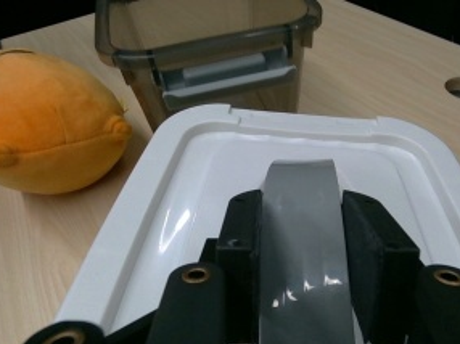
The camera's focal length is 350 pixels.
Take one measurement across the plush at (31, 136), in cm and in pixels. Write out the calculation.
True size ≈ 11.5 cm
Edges: (6, 186), (68, 63)
Apparent size = √((68 - 6)² + (186 - 63)²) = 138 px
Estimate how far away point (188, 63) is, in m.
0.233
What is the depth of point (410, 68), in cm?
43.6
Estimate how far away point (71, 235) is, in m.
0.292
